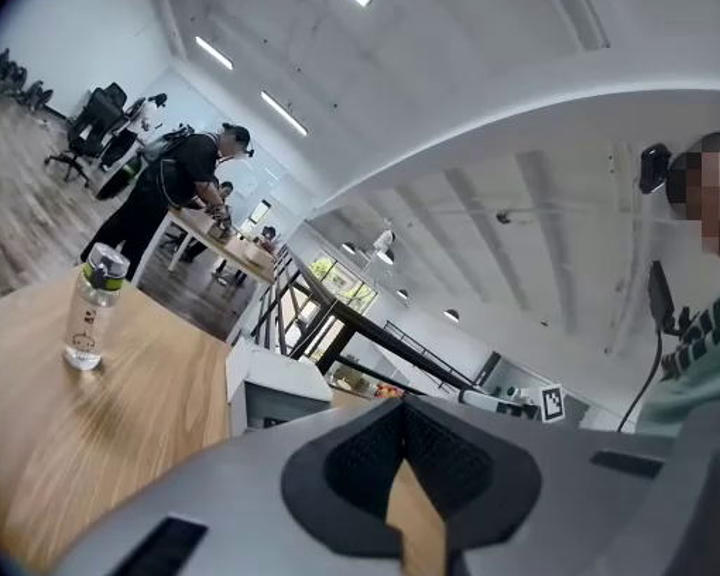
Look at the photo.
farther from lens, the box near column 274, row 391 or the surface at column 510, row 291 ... the surface at column 510, row 291
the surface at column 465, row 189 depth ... 3.28 m
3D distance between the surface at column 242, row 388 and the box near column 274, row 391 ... 0.09 m
